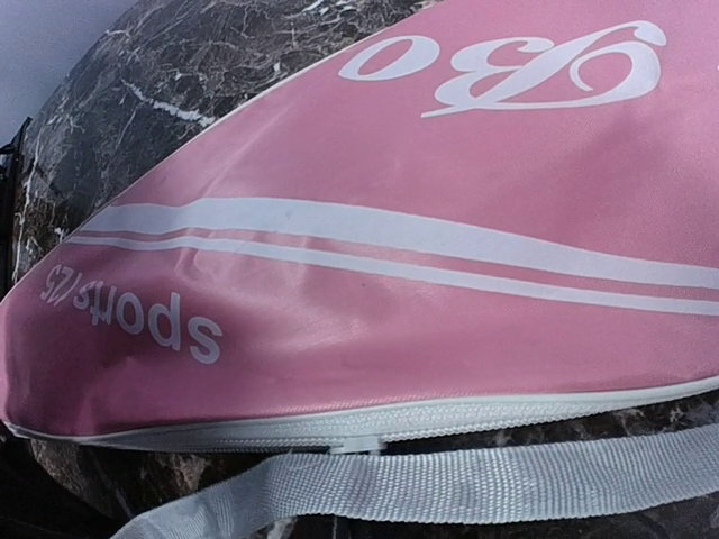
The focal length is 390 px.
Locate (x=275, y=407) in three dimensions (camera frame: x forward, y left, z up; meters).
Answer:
(0.091, 0.018, -0.034)

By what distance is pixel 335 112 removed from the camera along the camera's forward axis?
124 millimetres

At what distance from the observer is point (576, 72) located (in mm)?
101

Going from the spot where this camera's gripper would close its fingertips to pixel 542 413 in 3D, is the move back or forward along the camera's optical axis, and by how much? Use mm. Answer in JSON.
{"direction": "back", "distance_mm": 18}

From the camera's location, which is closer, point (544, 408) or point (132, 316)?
point (544, 408)

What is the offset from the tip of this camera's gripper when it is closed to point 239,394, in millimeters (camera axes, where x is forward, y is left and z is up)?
(2, 29, 19)

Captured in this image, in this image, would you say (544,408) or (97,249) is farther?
(97,249)

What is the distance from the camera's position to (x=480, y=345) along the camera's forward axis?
0.279 feet

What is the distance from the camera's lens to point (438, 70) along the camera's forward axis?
4.63 inches

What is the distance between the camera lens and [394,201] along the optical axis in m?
0.105

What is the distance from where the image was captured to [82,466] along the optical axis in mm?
138

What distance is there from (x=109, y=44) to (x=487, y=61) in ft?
1.539

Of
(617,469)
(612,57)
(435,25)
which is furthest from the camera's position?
(435,25)

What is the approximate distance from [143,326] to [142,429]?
3.4 centimetres

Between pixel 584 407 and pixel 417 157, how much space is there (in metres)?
0.081

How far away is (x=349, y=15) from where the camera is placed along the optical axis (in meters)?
0.173

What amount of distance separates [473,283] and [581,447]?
51 mm

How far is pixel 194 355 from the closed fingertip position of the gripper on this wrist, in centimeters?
5.5

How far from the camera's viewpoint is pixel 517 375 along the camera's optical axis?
8.0cm

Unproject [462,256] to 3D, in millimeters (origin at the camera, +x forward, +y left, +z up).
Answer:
(93, -28, 3)

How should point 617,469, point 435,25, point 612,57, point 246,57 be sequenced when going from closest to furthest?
point 617,469
point 612,57
point 435,25
point 246,57

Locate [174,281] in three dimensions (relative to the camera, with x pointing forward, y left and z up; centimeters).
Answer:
(11.7, 5.7, -0.4)

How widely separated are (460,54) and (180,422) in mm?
150

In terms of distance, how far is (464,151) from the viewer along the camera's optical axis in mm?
104

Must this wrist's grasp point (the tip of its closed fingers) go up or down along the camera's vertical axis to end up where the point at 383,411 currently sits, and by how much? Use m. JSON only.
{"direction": "up", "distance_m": 0.019}

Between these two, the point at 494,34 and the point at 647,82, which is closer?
the point at 647,82

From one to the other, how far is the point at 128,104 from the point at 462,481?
12.07 inches
